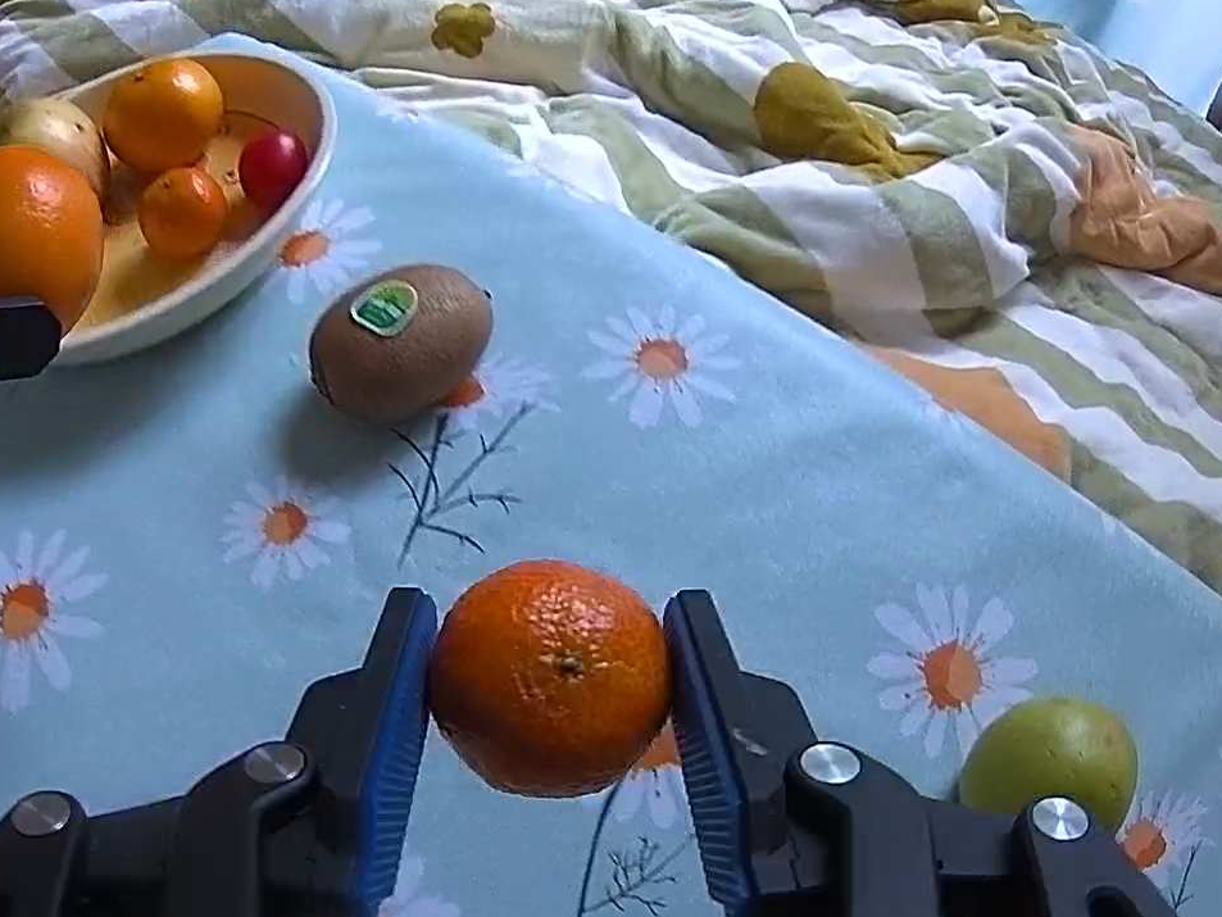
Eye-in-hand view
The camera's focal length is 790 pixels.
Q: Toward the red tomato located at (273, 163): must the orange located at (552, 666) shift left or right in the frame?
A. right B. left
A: B
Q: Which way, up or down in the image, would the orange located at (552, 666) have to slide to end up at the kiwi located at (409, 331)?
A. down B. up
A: B
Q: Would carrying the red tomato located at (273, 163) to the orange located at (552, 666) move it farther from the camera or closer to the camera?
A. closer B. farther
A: A
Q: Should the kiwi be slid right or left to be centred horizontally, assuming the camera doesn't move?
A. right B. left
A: A
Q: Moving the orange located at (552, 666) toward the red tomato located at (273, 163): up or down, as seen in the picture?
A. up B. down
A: A
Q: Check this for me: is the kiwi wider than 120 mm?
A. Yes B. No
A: B
